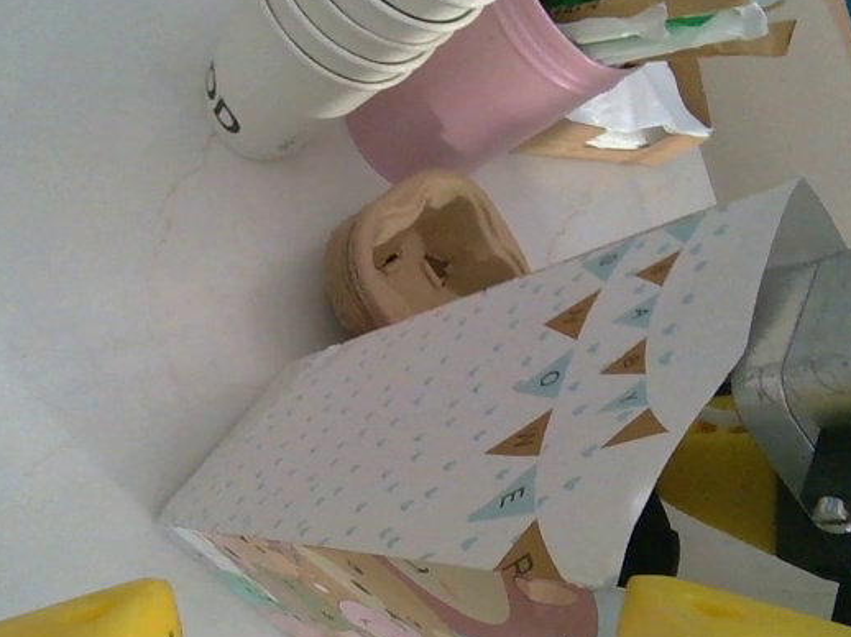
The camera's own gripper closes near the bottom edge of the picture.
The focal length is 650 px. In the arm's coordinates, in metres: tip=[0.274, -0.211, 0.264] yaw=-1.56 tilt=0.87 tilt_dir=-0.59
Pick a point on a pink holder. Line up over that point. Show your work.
Pink holder: pixel (506, 76)
Going straight down, the gripper lands at: (99, 553)
Gap right in the image ≈ 0.147 m
Gap up in the image ≈ 0.229 m
Image right, in the arm's axes = (cos(yaw), sin(yaw)) = (cos(-1.56), sin(-1.56)) = (0.011, -1.000)
Image up, in the arm's axes = (-sin(yaw), cos(yaw)) = (1.000, 0.011)
Move = gap right × image right + gap up × image up = 0.147 × (0.011, -1.000) + 0.229 × (1.000, 0.011) = (0.231, -0.144) m
New position = tip + move = (0.274, -0.211) + (0.231, -0.144) = (0.505, -0.355) m
Length of the move = √(0.231² + (-0.144)²) = 0.272 m
Already lined up (within 0.02 m)? 0.272 ≥ 0.02, so no
